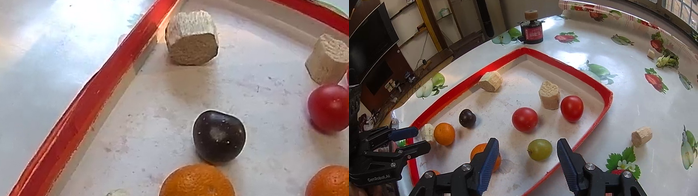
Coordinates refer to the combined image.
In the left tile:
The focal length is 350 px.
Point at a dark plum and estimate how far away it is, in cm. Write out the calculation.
Position in the image: (219, 137)
Edges: (192, 130), (243, 147)
Apparent size = √((243 - 192)² + (147 - 130)²) = 54 px
True size ≈ 2.8 cm
Depth = focal length · true size / apparent size = 350 · 2.8 / 54 = 18.1 cm
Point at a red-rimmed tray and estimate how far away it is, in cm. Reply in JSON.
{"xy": [69, 120], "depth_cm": 15.7}
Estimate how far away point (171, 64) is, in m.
0.23
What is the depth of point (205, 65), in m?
0.23
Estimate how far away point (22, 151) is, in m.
0.18
